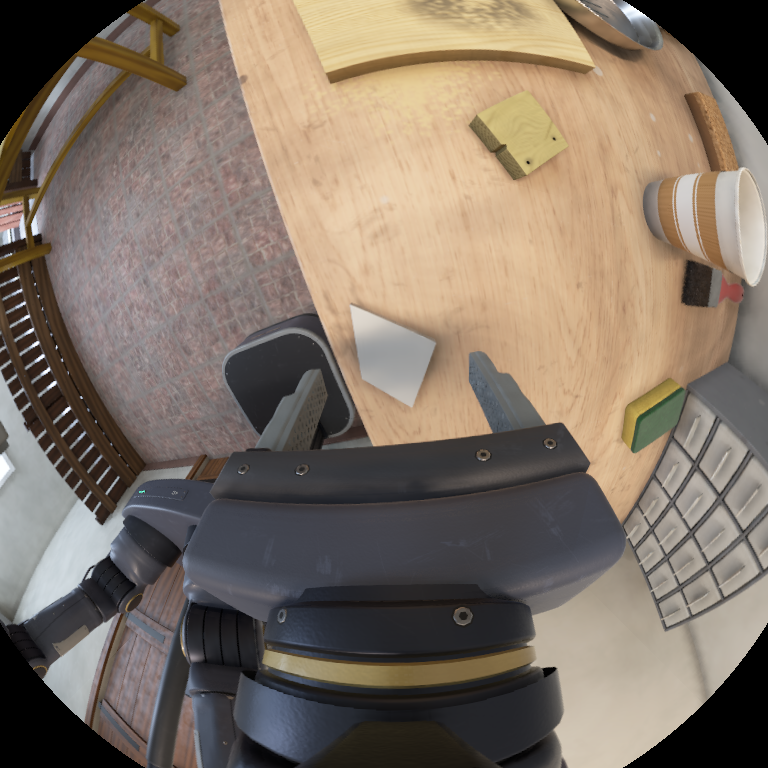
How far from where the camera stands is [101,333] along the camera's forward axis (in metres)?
1.10

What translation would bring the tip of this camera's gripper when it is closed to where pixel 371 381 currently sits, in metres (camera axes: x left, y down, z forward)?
(0.017, 0.004, 0.053)

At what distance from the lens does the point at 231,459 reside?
7.9 cm

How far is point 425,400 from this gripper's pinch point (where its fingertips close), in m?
0.08

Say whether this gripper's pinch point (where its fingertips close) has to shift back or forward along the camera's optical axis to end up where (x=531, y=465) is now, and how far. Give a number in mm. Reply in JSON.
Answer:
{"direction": "back", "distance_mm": 102}

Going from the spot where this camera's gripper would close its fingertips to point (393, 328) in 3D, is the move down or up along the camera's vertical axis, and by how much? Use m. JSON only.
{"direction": "up", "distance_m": 0.034}

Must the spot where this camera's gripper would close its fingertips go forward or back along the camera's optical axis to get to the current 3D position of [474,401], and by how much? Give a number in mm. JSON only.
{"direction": "forward", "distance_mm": 70}

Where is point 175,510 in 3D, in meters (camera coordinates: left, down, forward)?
(0.342, 0.208, 0.321)

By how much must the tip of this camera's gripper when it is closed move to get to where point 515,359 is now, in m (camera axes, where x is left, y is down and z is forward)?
(-0.104, -0.015, 0.048)

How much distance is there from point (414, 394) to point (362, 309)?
8.1 cm

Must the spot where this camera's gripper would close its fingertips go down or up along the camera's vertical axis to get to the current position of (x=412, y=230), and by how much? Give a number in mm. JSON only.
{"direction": "up", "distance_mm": 99}

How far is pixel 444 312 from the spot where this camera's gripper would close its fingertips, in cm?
6.9

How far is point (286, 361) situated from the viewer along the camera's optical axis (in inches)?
36.05

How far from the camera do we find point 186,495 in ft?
1.15

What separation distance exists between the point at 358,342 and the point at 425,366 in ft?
0.18

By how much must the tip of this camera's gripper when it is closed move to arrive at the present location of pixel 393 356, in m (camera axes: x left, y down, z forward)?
(0.000, -0.015, 0.042)

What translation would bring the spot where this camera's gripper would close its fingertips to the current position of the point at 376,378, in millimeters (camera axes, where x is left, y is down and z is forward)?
(13, 1, 52)

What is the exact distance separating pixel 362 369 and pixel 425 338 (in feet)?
0.18

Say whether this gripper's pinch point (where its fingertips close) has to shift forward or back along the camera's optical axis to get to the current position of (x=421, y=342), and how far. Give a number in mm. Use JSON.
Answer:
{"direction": "forward", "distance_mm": 36}

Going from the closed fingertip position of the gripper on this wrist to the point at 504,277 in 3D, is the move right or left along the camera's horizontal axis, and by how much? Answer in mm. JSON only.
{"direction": "right", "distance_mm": 83}
